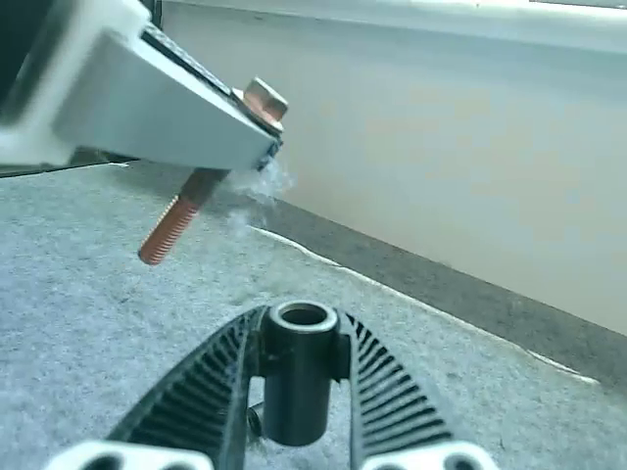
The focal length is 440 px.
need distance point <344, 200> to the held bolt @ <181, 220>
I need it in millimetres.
Around 434 mm, point to point.
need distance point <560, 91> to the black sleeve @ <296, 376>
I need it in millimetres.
Around 404 mm, point to point.
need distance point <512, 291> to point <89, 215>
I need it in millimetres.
Around 483 mm, point to point.
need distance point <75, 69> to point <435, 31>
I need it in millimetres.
Around 440 mm, point to point.
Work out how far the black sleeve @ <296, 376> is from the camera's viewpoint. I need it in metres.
0.11 m or so.
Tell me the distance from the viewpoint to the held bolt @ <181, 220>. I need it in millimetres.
About 150 mm from the camera.
